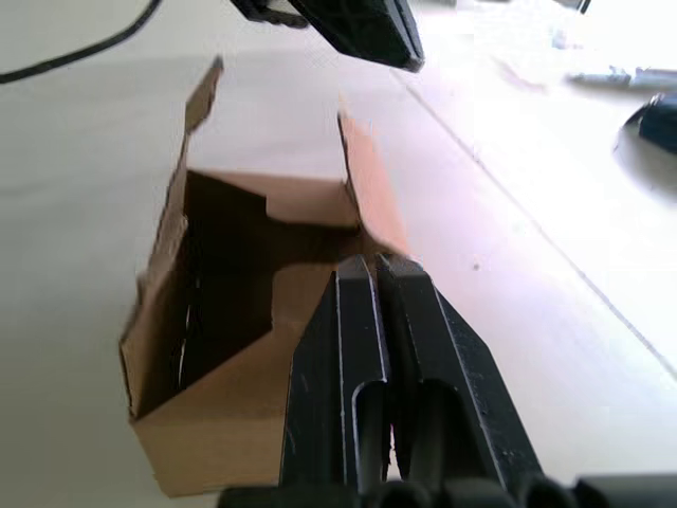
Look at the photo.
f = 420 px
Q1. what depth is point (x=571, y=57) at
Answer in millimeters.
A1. Around 430 millimeters

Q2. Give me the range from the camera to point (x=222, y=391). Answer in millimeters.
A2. Around 101 millimeters

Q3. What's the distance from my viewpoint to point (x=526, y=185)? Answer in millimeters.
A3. Around 300 millimeters

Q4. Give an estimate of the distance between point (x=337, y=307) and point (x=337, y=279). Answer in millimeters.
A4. Around 8 millimeters

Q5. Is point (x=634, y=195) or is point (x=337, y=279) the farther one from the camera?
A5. Point (x=634, y=195)

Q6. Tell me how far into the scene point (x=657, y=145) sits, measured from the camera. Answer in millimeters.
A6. Around 351 millimeters

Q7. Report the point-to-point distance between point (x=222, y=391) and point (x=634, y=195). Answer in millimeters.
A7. Around 327 millimeters

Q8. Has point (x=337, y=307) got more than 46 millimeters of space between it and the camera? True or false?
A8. True

